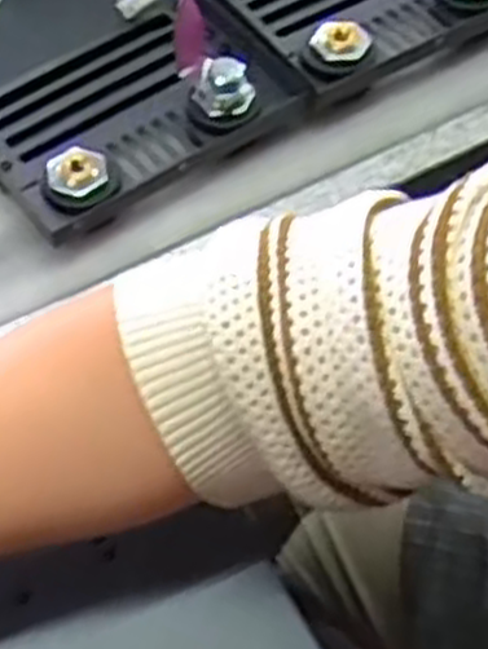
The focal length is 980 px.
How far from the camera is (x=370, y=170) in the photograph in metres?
0.504

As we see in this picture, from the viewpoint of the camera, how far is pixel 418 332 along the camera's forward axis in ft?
0.929

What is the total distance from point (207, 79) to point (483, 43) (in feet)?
0.536

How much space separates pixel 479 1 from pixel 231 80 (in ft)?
0.498

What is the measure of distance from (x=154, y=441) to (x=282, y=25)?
12.37 inches

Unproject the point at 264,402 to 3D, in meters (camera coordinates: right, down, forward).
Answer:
(0.006, 0.025, 0.311)

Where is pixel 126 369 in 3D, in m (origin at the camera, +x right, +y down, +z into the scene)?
(-0.038, 0.014, 0.311)

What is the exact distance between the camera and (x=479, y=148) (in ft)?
1.712

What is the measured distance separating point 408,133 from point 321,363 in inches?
10.17

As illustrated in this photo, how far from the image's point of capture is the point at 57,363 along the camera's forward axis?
31.1cm

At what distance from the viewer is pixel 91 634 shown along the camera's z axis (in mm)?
363

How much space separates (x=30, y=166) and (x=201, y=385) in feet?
0.709

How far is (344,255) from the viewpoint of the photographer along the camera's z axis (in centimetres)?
30.2

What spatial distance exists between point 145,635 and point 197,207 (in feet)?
0.674

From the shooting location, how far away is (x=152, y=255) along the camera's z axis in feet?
1.535

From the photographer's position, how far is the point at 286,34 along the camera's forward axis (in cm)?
53.8

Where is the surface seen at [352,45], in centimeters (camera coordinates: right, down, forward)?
(5.4, -14.2, 51.9)

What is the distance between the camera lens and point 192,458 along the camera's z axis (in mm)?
319
